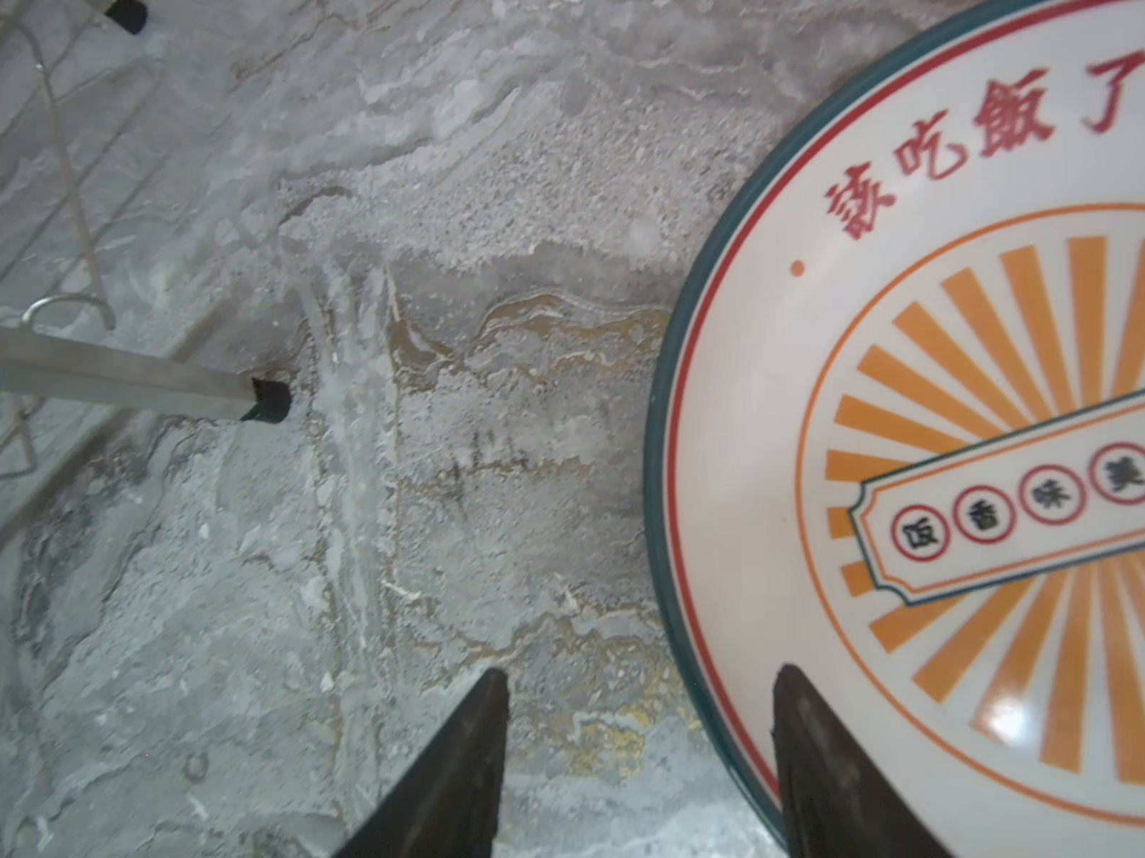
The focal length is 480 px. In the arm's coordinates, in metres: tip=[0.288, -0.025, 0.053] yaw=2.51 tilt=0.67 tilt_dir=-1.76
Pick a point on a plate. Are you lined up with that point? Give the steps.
Plate: pixel (1004, 445)
Going straight down, the gripper lands at: (681, 654)
Offset right in the image: about 0.078 m
Offset up in the image: about 0.048 m
Image right, in the arm's axes = (cos(yaw), sin(yaw)) = (cos(2.51), sin(2.51)) = (-0.807, 0.590)
Image up, in the arm's axes = (-sin(yaw), cos(yaw)) = (-0.590, -0.807)
Move = offset right * image right + offset up * image up = 0.078 * (-0.807, 0.590) + 0.048 * (-0.590, -0.807) = (-0.091, 0.007) m
Target = tip + move = (0.288, -0.025) + (-0.091, 0.007) = (0.197, -0.018) m
Length of the move = sqrt((-0.091)^2 + 0.007^2) = 0.091 m
Lined up (within 0.02 m)? 0.091 >= 0.02, so no
